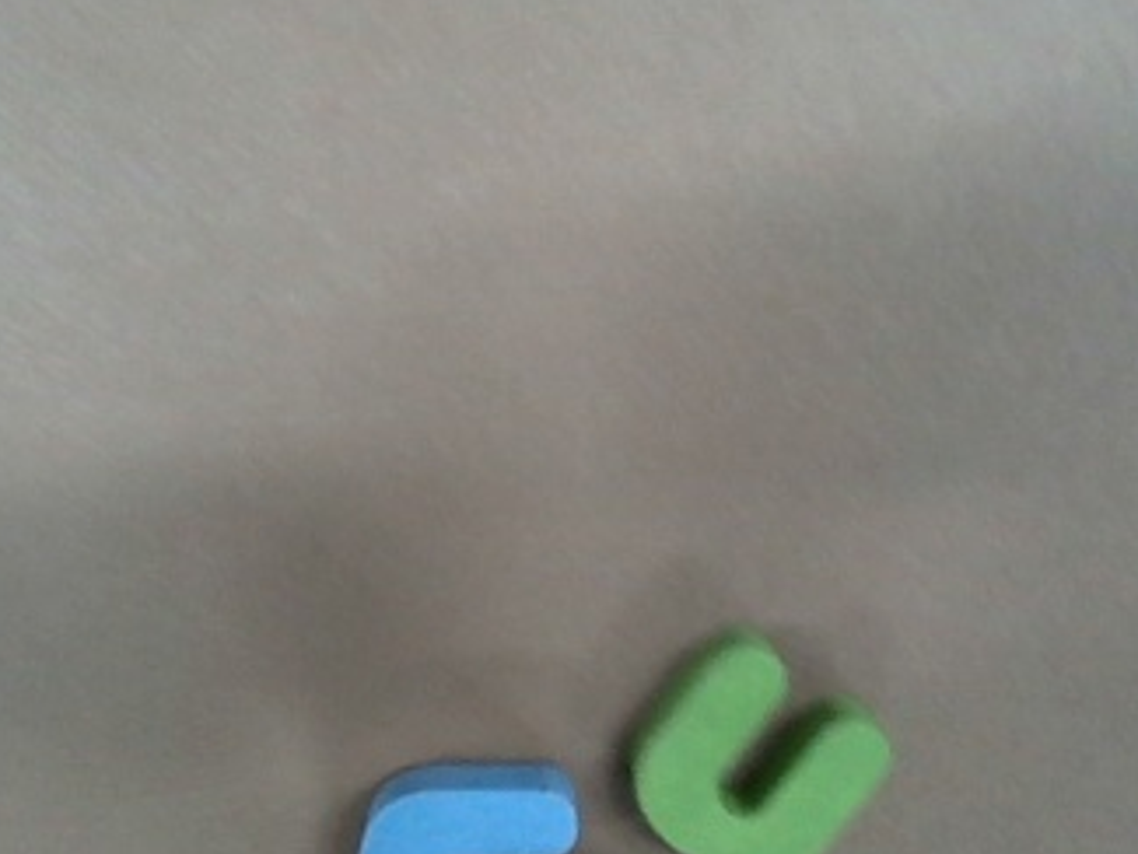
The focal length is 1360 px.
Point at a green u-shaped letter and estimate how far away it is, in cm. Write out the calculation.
Location: (751, 764)
Edge pixels: (656, 697), (842, 834)
Apparent span = √((842 - 656)² + (834 - 697)²) = 231 px
Actual span ≈ 2.6 cm
Depth = focal length × actual span / apparent span = 1360 × 2.6 / 231 = 15.3 cm
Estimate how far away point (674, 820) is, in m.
0.149
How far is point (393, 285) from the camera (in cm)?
14.5
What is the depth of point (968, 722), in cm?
15.6
